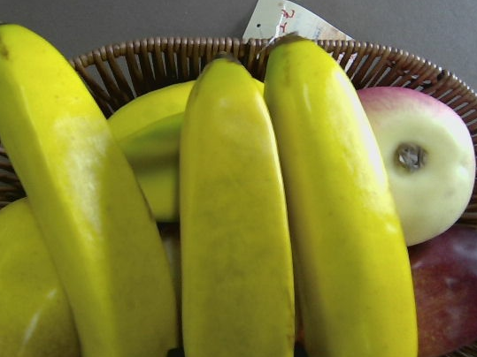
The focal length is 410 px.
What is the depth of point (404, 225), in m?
0.180
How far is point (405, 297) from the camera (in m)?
0.143
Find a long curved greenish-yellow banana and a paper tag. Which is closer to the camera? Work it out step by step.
Long curved greenish-yellow banana: at (238, 300), depth ≈ 13.2 cm
Paper tag: at (278, 17), depth ≈ 24.5 cm
Depths: 13.2 < 24.5
Closer: long curved greenish-yellow banana
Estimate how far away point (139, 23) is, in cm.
24.4
